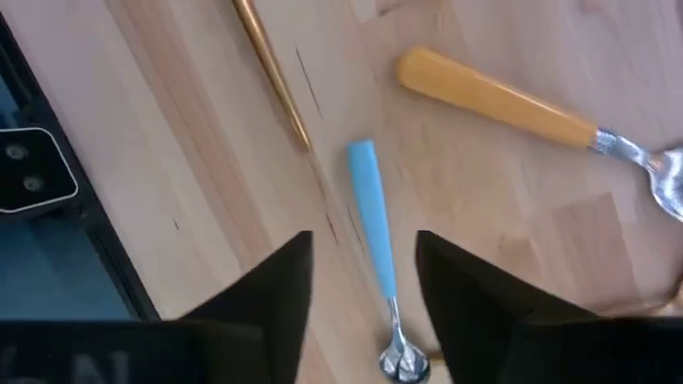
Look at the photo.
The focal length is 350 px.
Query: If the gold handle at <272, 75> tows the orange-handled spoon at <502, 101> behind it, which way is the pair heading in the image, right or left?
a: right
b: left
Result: b
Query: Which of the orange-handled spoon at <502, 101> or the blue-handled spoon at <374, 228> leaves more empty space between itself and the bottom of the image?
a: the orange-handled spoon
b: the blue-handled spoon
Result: a
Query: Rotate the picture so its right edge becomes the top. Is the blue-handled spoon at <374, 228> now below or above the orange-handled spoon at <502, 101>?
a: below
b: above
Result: a
